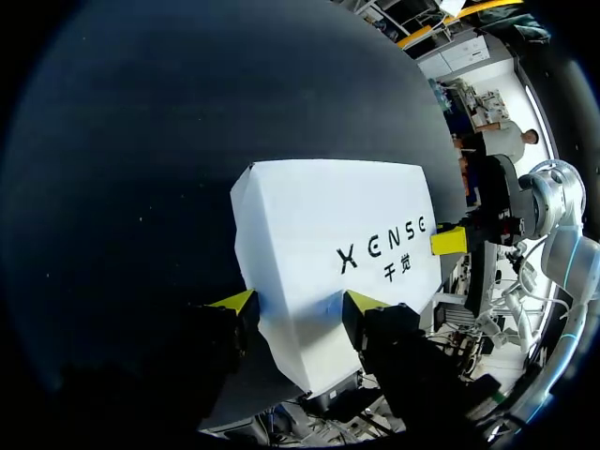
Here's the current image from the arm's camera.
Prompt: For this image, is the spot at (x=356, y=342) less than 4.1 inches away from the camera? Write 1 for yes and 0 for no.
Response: 1

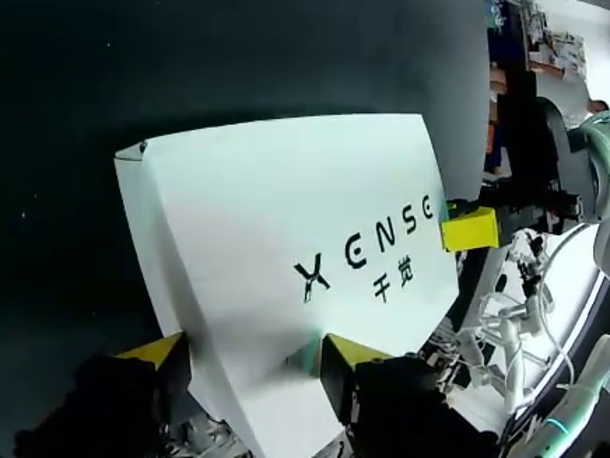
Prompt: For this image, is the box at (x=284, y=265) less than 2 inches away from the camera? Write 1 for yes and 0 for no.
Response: 0

